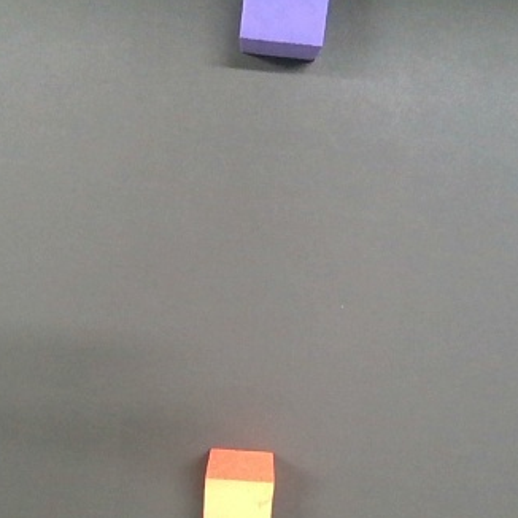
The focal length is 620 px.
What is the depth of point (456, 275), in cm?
53.8
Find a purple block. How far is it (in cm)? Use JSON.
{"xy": [285, 2], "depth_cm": 43.7}
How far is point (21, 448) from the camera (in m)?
0.60
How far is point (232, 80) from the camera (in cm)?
50.6
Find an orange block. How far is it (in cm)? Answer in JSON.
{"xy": [240, 475], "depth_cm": 54.8}
